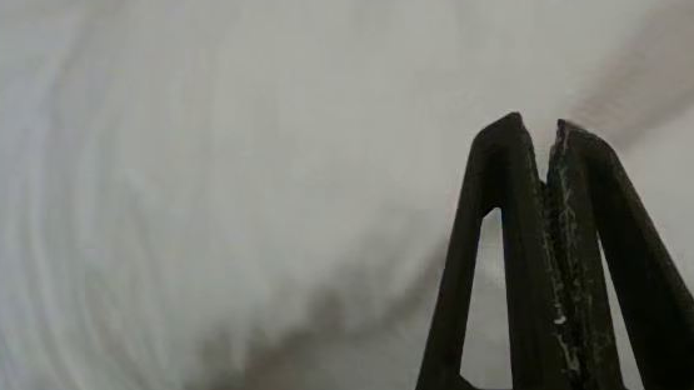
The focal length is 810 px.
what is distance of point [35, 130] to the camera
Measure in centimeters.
61.8
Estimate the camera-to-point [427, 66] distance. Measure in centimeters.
46.5
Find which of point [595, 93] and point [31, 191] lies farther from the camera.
point [31, 191]
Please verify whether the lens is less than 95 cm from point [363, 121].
Yep
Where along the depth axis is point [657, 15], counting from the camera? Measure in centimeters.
41.8
